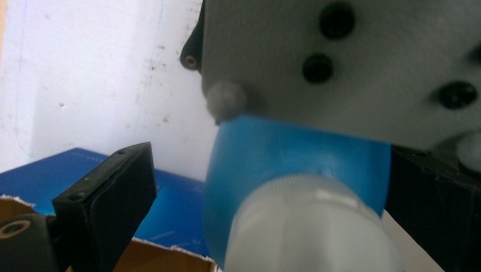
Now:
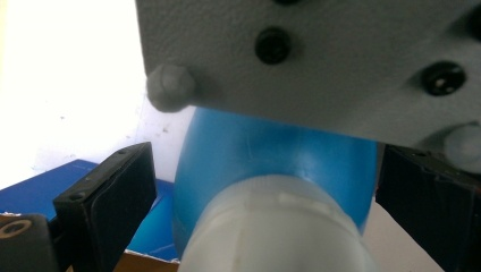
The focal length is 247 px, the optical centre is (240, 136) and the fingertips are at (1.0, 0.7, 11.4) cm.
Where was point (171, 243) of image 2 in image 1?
[171, 230]
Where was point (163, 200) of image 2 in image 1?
[162, 189]
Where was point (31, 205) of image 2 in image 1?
[28, 189]
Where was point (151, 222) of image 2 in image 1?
[151, 210]
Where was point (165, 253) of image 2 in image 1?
[165, 240]
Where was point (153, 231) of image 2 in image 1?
[154, 219]
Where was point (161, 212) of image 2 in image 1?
[162, 201]
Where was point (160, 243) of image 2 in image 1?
[161, 230]
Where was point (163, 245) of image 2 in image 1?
[162, 232]
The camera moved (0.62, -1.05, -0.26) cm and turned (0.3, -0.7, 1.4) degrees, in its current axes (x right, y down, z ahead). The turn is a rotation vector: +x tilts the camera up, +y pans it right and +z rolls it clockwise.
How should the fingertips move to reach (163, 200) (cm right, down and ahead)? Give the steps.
Match in image 1: (162, 189)
Lens distortion: small
Without the rotation = (162, 189) rotated by (-0.3, 0.7, -1.4) degrees = (167, 192)
Disparity in y = 192 - 200 = -8 px, too small to triangulate
Estimated depth ~ 33.2 cm
Right of the camera = (x - centre x) * depth / focal length = (163 - 240) * 33.2 / 247 = -10.3 cm
Down from the camera = (y - centre y) * depth / focal length = (200 - 136) * 33.2 / 247 = 8.6 cm
From the fingertips = (right, down, depth) - fingertips = (-10.3, 8.6, 33.2) - (1.0, 0.7, 11.4) = (-11.3, 7.9, 21.8) cm
Would closing now pinch that exact spot? no
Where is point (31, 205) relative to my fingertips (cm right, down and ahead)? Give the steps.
Match in image 1: (28, 189)
Lens distortion: small
Without the rotation = (28, 189) rotated by (-0.3, 0.7, -1.4) degrees = (34, 195)
Disparity in y = 195 - 205 = -10 px
Pixels from centre = 195 - 136 = 59 px
Depth = (focal length * move down - pixels from centre * move ahead) / disparity = (247 * (-1.05) - 59 * (-0.26)) / (-10) = (-259.35 - (-15.34)) / (-10) = -244.01 / (-10) = 24.4 cm
Right of the camera ~ -20.9 cm
Down from the camera ~ 6.9 cm
From the fingertips = (right, down, depth) - fingertips = (-20.9, 6.9, 24.4) - (1.0, 0.7, 11.4) = (-21.9, 6.2, 13.0) cm
Would closing now pinch that exact spot? no
